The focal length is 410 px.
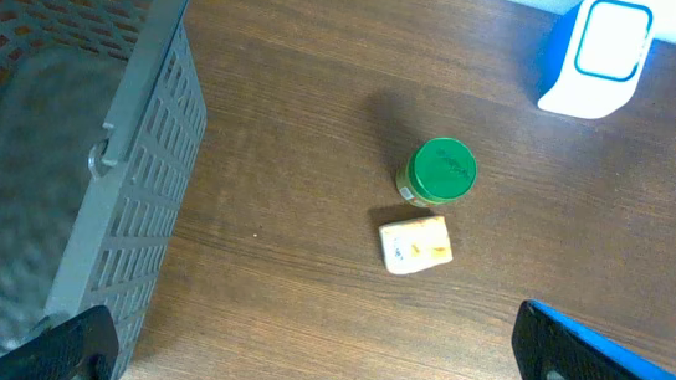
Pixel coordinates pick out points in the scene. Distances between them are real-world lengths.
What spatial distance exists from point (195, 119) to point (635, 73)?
504mm

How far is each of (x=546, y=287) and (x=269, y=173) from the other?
1.206 ft

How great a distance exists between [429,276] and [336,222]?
129 millimetres

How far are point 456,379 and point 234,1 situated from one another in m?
0.547

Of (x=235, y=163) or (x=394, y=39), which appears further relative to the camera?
(x=394, y=39)

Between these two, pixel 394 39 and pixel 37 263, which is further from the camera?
pixel 394 39

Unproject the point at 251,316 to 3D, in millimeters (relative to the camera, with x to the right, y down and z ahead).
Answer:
(-101, 146, 465)

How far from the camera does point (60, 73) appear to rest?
47.3 centimetres

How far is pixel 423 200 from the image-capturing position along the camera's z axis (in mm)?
457

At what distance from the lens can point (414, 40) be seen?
540 millimetres

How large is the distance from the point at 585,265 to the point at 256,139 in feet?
1.441

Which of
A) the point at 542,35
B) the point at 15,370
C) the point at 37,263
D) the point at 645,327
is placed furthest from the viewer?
the point at 542,35

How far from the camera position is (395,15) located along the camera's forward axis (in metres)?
0.543

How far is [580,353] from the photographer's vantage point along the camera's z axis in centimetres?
7.3

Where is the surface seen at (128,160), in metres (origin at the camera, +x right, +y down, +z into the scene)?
(-0.119, -0.017, 0.223)

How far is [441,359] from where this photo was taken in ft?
1.574

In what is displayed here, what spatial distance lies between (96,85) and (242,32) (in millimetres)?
193

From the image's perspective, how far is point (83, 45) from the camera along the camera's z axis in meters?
0.460

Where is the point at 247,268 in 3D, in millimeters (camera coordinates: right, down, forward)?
(-107, 93, 473)

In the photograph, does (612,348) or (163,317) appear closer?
(612,348)

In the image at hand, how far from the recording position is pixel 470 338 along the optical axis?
1.597 feet

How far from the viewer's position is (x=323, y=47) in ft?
1.724

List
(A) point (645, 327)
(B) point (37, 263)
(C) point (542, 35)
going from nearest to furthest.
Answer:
(B) point (37, 263)
(A) point (645, 327)
(C) point (542, 35)
